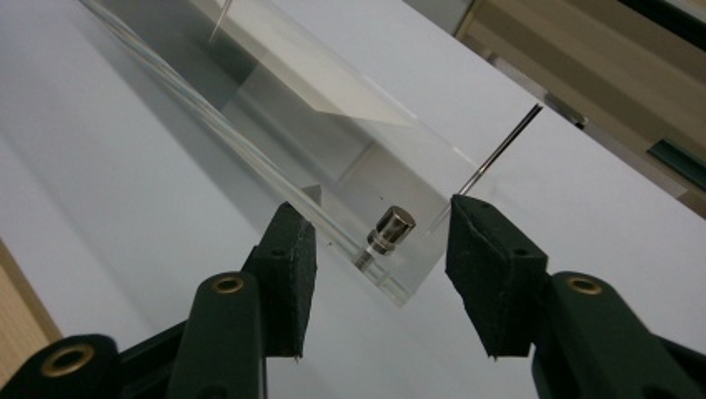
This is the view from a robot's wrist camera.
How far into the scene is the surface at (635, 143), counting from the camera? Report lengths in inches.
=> 47.9 in.
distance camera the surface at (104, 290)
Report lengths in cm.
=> 15.0 cm.
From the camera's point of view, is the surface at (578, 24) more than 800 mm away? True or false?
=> True.
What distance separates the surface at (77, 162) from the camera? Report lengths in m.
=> 0.183 m.
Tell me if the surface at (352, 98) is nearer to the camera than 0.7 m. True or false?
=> True.
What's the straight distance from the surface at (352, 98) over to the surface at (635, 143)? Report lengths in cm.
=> 132.6 cm.
